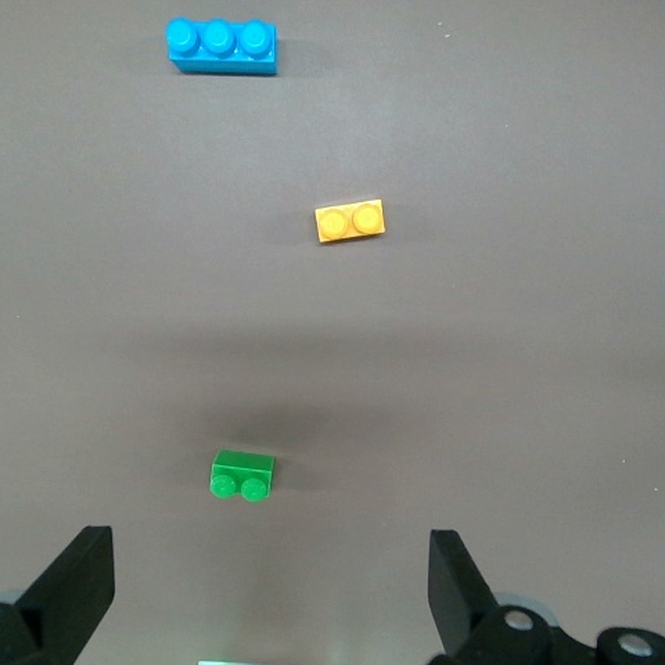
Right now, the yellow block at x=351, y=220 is 39 cm from the gripper tips.
